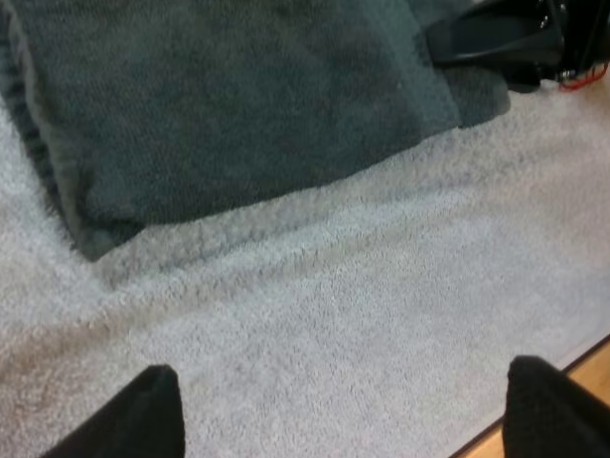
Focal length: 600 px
How far is the surface at <1, 103> from me, looking through this camera in millimeters? Return JSON.

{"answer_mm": 266}

How far is the surface at <337, 152> from me, looking through this camera in millimeters? Return JSON.

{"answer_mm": 345}

How far is the surface at <37, 358> from me, looking through this camera in millimeters? Return JSON.

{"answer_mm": 253}

